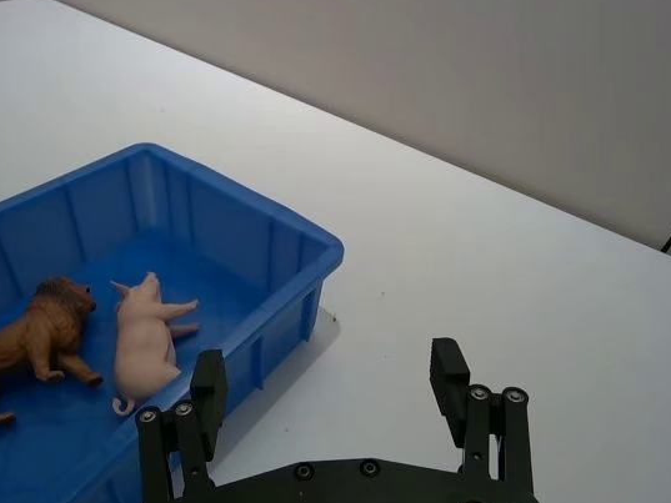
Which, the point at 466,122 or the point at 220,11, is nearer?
the point at 466,122

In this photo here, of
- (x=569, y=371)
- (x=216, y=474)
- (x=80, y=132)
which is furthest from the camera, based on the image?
(x=80, y=132)

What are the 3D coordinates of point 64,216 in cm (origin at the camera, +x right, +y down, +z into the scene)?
(-17.5, -2.3, 30.7)

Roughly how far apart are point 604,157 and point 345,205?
9.26 inches

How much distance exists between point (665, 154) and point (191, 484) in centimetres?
45.2

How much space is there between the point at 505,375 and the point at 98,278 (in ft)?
0.92

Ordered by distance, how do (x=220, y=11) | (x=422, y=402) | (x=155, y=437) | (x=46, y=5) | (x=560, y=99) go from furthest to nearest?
(x=46, y=5) > (x=220, y=11) > (x=560, y=99) > (x=422, y=402) > (x=155, y=437)

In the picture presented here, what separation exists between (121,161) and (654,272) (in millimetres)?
427

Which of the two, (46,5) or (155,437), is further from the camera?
(46,5)

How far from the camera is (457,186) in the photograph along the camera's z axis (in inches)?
18.95

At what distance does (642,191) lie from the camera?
0.44m

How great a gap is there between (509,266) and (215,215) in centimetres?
23.8

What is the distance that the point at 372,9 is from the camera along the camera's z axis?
1.616 ft

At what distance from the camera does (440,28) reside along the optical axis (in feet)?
1.53

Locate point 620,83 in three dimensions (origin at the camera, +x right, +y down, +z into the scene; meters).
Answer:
(0.236, -0.140, 0.410)

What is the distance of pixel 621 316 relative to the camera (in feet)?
1.24

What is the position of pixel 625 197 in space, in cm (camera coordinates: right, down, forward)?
(26.2, -4.9, 45.3)

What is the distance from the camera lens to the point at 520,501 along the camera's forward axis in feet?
0.34

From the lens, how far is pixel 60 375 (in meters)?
0.26

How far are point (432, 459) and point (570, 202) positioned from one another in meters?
0.31

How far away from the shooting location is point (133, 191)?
347mm

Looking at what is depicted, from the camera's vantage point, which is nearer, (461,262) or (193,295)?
(193,295)

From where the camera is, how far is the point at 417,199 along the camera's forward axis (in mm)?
462
